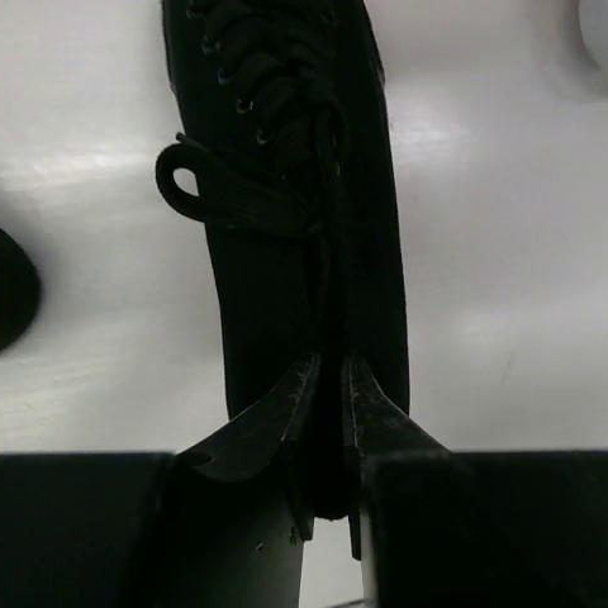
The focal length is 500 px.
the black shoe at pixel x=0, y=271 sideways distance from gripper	left: 14 cm
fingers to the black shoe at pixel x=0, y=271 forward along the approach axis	6 cm
